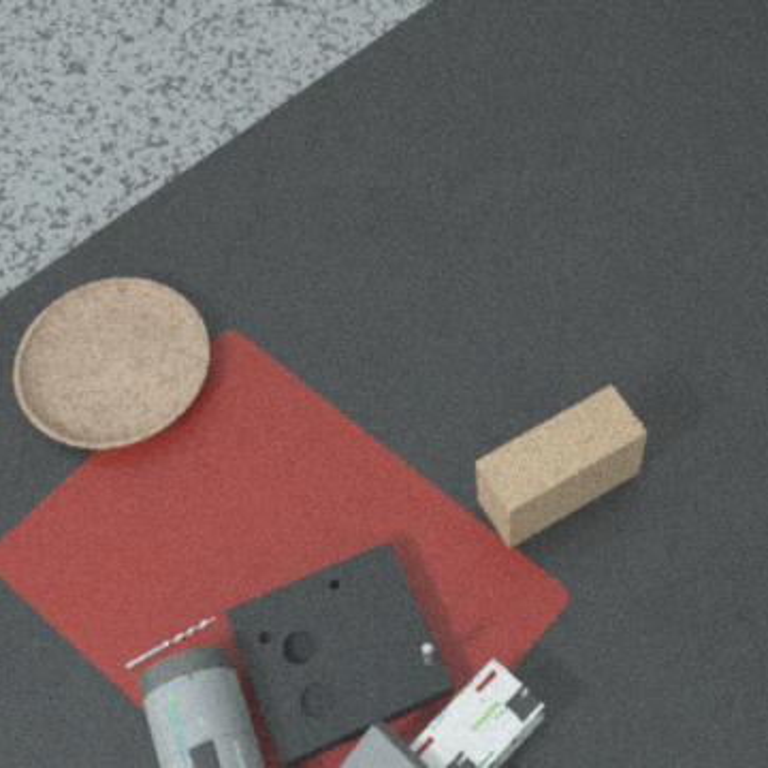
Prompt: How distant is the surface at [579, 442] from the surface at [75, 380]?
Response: 14.8 in.

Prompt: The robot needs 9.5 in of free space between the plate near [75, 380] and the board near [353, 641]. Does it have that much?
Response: No.

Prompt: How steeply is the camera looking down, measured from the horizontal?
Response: 62 degrees.

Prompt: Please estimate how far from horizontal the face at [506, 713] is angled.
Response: 0 degrees.

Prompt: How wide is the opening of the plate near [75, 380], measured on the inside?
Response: 5.2 in.

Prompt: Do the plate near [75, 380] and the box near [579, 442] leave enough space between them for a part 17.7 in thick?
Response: No.

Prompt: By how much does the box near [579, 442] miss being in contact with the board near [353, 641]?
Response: 2.7 in.

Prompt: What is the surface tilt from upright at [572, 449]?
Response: 90 degrees.

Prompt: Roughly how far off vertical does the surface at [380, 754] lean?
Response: 62 degrees.

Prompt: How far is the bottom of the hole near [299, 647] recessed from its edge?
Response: 0.4 in.

